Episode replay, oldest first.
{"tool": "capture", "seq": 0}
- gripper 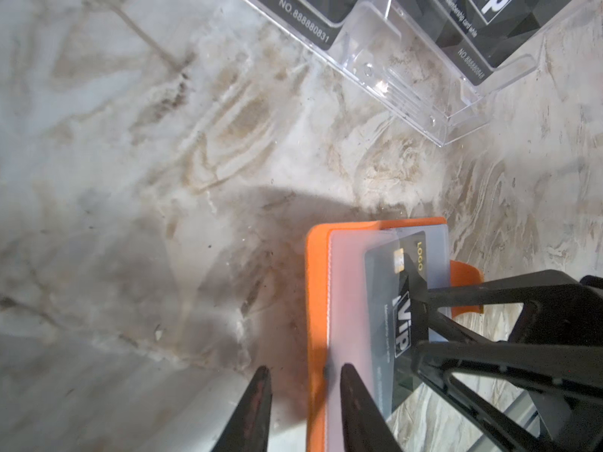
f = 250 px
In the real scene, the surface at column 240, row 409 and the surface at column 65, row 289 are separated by 6.7 cm, point to point.
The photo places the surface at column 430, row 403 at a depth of 17.5 cm.
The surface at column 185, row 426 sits 9.7 cm from the camera.
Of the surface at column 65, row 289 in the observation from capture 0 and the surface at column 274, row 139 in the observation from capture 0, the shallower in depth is the surface at column 65, row 289 in the observation from capture 0.
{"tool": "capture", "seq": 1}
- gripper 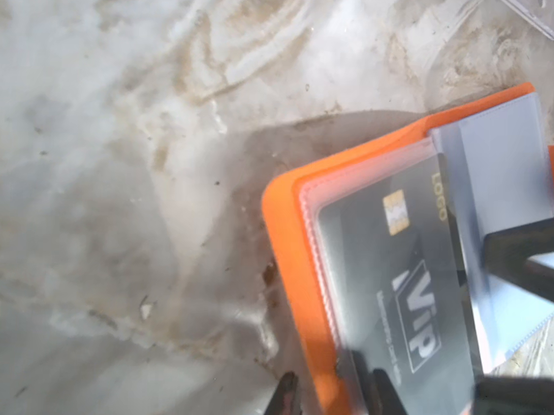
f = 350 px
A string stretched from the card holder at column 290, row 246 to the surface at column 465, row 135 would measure 7.6 cm.
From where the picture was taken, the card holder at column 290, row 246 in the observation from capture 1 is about 8.7 cm away.
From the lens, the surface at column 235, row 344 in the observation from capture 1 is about 10.5 cm away.
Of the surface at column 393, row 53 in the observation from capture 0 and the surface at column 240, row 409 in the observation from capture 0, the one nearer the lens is the surface at column 240, row 409 in the observation from capture 0.
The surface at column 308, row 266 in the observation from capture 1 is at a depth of 8.7 cm.
